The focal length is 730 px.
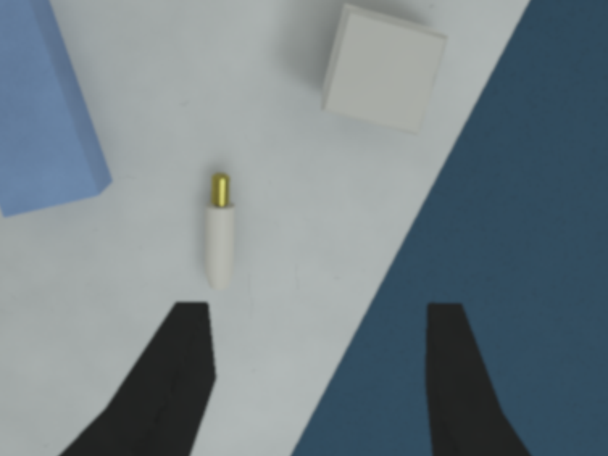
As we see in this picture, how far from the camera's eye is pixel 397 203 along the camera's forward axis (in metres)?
0.33

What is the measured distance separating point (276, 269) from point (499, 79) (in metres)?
0.13

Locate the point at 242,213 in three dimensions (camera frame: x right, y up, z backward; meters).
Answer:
(-0.027, 0.007, -0.331)

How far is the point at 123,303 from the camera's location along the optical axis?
0.35 metres

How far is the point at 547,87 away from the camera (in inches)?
12.22

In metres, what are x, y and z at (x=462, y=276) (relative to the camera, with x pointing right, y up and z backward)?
(0.074, -0.023, -0.341)

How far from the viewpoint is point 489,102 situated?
0.31 m

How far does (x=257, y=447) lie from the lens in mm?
372

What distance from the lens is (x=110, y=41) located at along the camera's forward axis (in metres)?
0.31

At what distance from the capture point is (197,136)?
320 millimetres

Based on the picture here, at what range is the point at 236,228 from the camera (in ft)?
1.09

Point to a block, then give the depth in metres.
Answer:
(15,84), 0.293 metres
